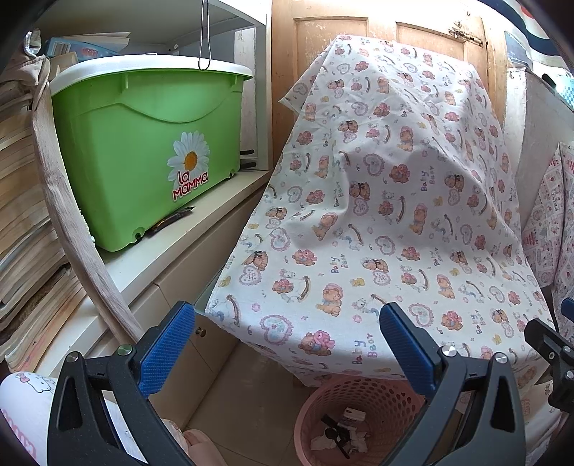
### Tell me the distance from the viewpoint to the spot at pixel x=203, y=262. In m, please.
about 0.373 meters

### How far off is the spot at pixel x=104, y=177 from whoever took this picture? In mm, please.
about 199 millimeters

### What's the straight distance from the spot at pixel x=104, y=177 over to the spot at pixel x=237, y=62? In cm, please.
about 48.0 centimeters

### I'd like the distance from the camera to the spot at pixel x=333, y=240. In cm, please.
about 32.0 centimeters

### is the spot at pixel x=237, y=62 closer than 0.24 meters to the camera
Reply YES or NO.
NO

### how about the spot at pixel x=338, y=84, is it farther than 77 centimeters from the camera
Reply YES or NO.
NO

